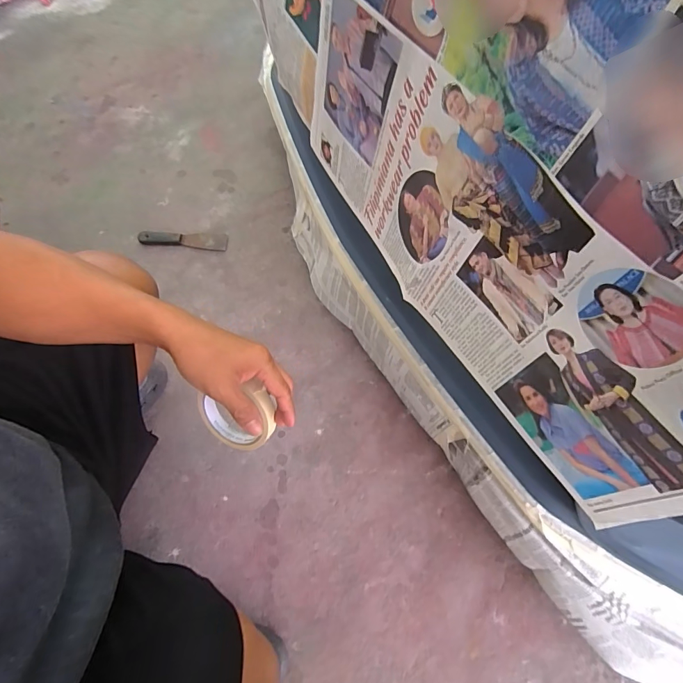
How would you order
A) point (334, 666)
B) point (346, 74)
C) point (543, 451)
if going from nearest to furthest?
1. point (543, 451)
2. point (346, 74)
3. point (334, 666)

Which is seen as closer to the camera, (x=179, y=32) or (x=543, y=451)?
(x=543, y=451)

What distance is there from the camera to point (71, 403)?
419 millimetres

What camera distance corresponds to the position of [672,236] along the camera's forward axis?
205 millimetres

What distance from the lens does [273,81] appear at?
2.816 feet

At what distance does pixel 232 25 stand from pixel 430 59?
4.292 feet

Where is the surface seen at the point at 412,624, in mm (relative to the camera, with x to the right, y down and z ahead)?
(112, 447, 614)

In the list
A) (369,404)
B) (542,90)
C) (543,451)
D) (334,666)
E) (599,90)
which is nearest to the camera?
(599,90)

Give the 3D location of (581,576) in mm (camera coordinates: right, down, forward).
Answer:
(304, 298, 493)

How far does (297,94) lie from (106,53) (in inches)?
44.38

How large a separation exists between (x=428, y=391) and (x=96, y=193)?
963 mm

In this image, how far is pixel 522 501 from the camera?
0.51 metres

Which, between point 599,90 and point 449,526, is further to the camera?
point 449,526

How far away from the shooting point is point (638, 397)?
26.3cm

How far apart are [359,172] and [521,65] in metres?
0.21

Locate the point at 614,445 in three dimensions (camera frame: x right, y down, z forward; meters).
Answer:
(0.202, 0.077, 0.288)

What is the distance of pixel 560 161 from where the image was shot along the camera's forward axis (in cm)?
24.6

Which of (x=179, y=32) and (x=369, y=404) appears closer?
(x=369, y=404)

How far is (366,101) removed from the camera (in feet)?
1.26

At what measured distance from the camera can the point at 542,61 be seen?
0.777 ft

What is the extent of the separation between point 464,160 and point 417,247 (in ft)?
0.33

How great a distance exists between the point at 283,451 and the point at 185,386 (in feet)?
0.77

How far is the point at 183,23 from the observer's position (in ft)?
4.27
